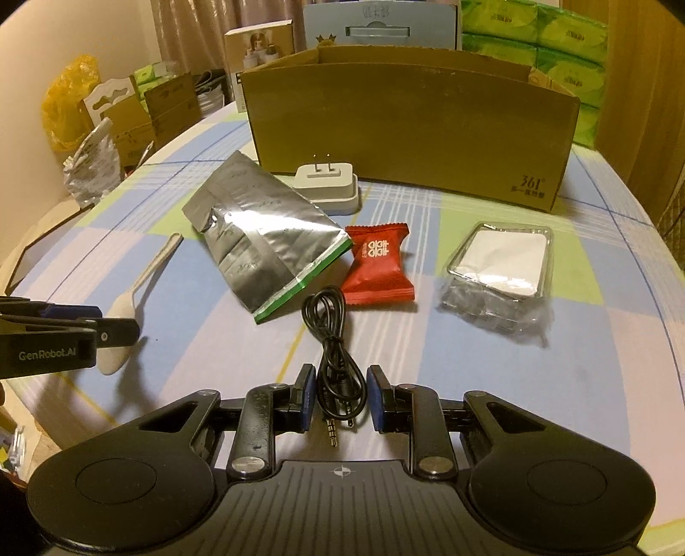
Which one's further back, the red sachet or the surface at (76, 201)?
The surface at (76, 201).

Estimate the distance between the camera and the foil pouch located at (261, 239).
20.9 centimeters.

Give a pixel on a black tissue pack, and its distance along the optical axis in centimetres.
Not in this picture.

Locate any box with one point.
(411, 128)

What distance is there between the surface at (81, 214) and the white plug located at (327, 183)?
94.6 centimeters.

Report the depth value at the surface at (603, 178).
33.8 centimeters.

